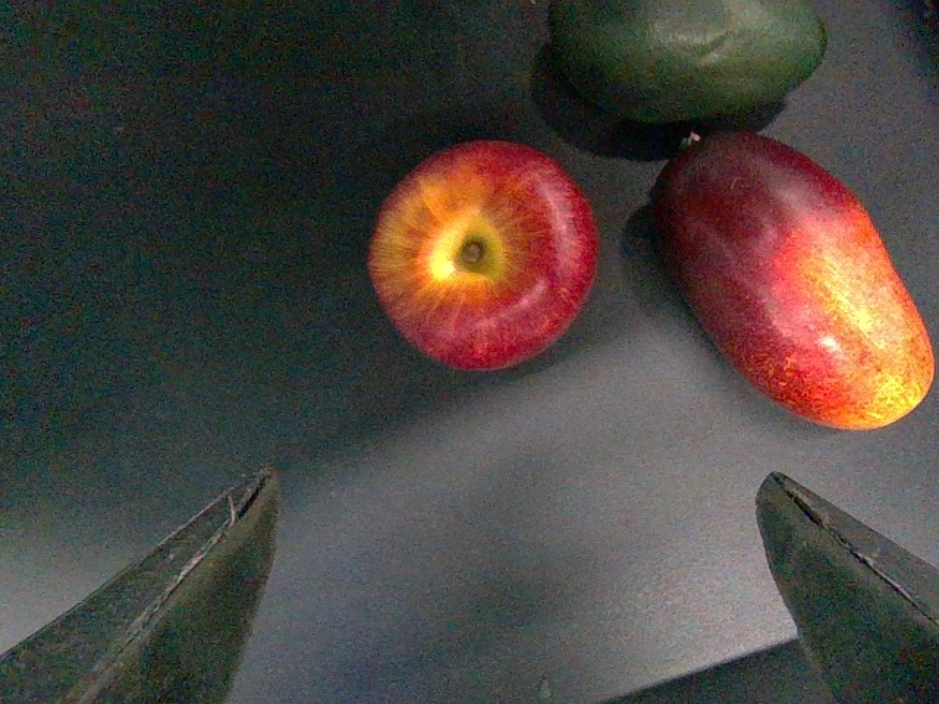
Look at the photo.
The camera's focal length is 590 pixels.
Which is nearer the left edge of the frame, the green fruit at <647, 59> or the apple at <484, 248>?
The apple.
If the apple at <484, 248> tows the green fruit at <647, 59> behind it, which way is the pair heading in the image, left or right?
Left.
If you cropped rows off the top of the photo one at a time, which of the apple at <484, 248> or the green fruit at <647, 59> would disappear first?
The green fruit.
